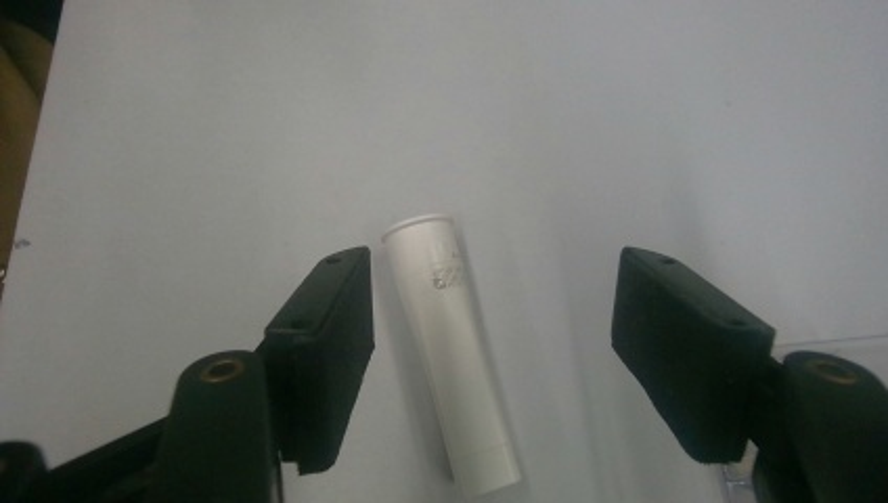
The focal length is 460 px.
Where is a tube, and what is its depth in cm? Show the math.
Position in the image: (451, 355)
Endpoints: (421, 363), (487, 345)
Apparent span = sqrt((487 - 421)**2 + (363 - 345)**2) = 68 px
Real span ~ 2.2 cm
Depth = focal length * real span / apparent span = 460 * 2.2 / 68 = 14.9 cm
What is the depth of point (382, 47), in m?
0.199
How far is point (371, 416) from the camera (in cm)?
15.7
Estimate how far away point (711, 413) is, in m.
0.072
